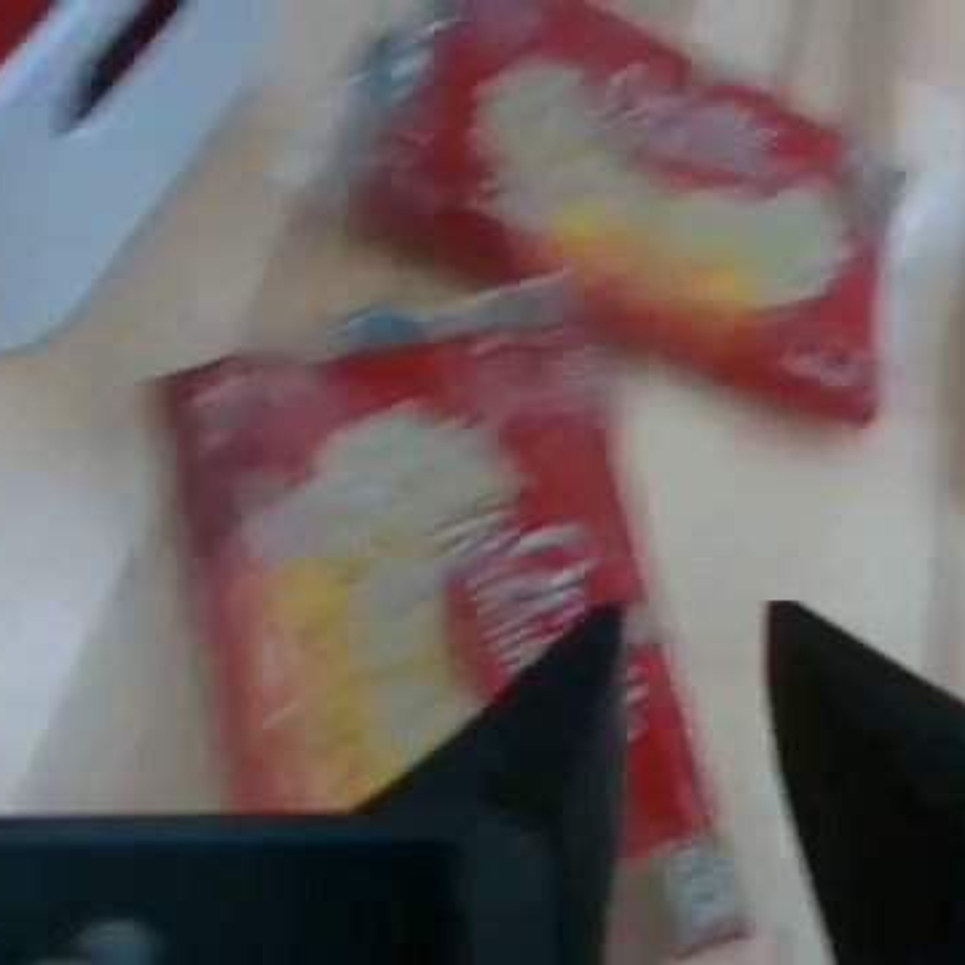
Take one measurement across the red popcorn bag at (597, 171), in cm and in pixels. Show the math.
True size ≈ 18.6 cm
Edge pixels: (363, 70), (877, 292)
Apparent size = sqrt((877 - 363)^2 + (292 - 70)^2) = 560 px
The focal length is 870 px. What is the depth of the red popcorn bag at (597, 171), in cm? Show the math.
Distance = focal length * true size / apparent size = 870 * 18.6 / 560 = 28.9 cm
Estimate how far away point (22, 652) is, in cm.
20.1
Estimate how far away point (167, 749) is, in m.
0.207
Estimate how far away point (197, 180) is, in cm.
25.5
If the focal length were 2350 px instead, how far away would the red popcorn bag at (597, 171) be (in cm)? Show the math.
Distance = focal length * true size / apparent size = 2350 * 18.6 / 560 = 78.1 cm
